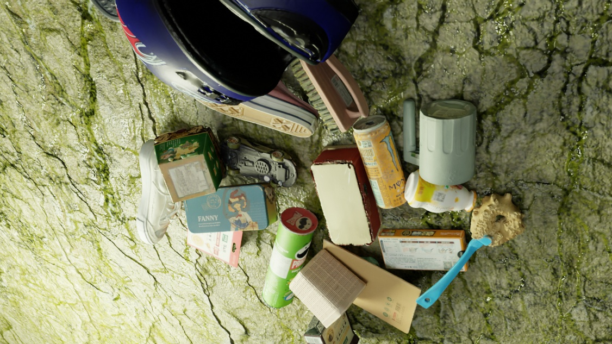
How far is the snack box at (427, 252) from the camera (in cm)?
89.1
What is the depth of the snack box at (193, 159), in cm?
89.4
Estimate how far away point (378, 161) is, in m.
0.772
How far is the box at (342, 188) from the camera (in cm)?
85.4
